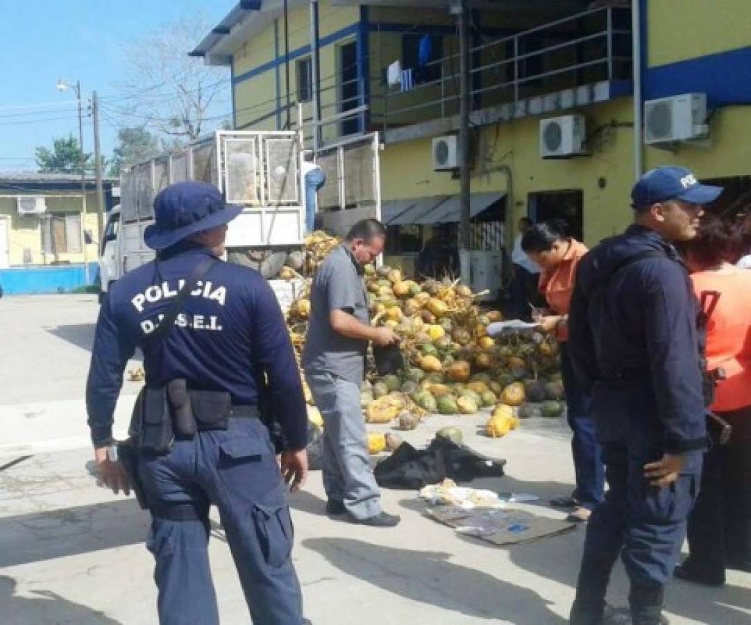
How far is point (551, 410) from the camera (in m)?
9.680
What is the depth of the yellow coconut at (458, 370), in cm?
1081.2
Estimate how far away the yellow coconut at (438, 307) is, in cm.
1176.6
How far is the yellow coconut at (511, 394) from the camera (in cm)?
1020.3
